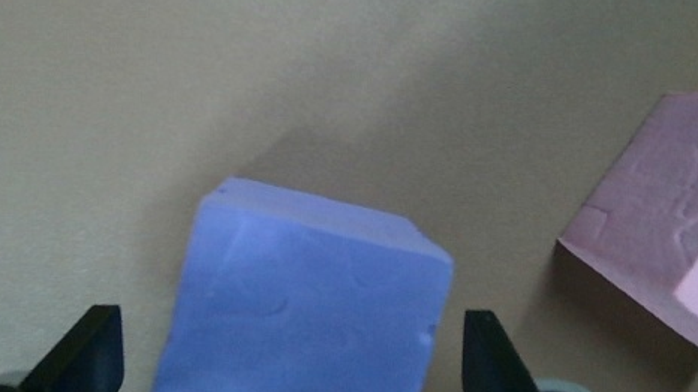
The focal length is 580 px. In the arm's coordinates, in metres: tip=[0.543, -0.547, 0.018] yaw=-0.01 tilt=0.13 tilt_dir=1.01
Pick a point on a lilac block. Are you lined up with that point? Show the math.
Lilac block: pixel (292, 364)
Where the gripper would land: (293, 339)
Offset right in the picture ≈ 0.000 m
Offset up in the picture ≈ 0.007 m (measured in the arm's xy plane; from this camera angle, the point appears below the landing spot)
Picture right, in the arm's axes = (cos(yaw), sin(yaw)) = (cos(-0.01), sin(-0.01)) = (1.000, -0.010)
Picture up, in the arm's axes = (-sin(yaw), cos(yaw)) = (0.010, 1.000)
Move = offset right × picture right + offset up × picture up = 0.000 × (1.000, -0.010) + 0.007 × (0.010, 1.000) = (0.000, 0.007) m
Goal = tip + move = (0.543, -0.547) + (0.000, 0.007) = (0.543, -0.540) m
Length of the move = √(0.000² + 0.007²) = 0.007 m
Lined up (within 0.02 m)? 0.007 < 0.02, so yes
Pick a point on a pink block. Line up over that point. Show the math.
Pink block: pixel (692, 225)
Where the gripper would land: (293, 339)
Offset right in the picture ≈ 0.101 m
Offset up in the picture ≈ 0.034 m
Picture right, in the arm's axes = (cos(yaw), sin(yaw)) = (cos(-0.01), sin(-0.01)) = (1.000, -0.010)
Picture up, in the arm's axes = (-sin(yaw), cos(yaw)) = (0.010, 1.000)
Move = offset right × picture right + offset up × picture up = 0.101 × (1.000, -0.010) + 0.034 × (0.010, 1.000) = (0.101, 0.033) m
Goal = tip + move = (0.543, -0.547) + (0.101, 0.033) = (0.644, -0.514) m
Length of the move = √(0.101² + 0.033²) = 0.106 m
Lined up before the move (within 0.02 m)? 0.106 ≥ 0.02, so no
